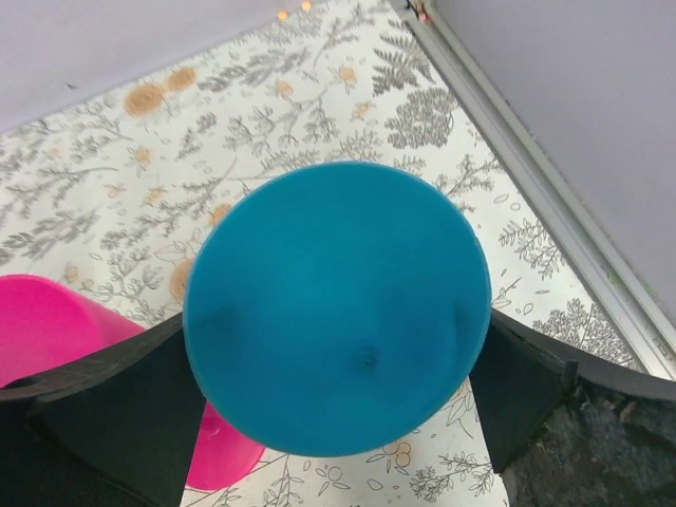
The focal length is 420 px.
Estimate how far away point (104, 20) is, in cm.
37.1
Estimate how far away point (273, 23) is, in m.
0.41
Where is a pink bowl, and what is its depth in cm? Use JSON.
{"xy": [53, 326], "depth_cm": 13.7}
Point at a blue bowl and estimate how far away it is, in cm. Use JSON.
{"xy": [336, 316], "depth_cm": 13.3}
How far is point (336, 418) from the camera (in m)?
0.12
